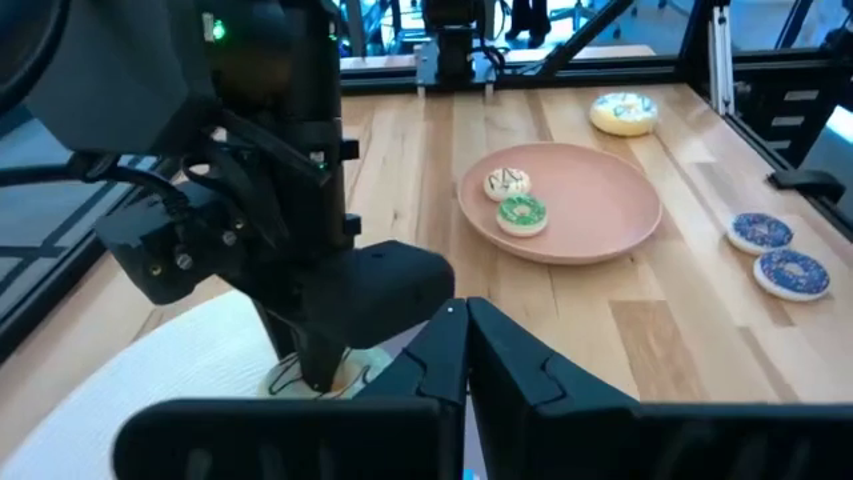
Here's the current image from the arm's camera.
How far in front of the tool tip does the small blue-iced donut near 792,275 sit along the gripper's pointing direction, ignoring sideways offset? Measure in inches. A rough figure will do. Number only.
9
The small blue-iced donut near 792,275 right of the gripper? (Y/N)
Y.
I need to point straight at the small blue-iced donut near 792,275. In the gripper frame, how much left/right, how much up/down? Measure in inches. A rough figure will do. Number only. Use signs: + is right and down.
[11, 3]
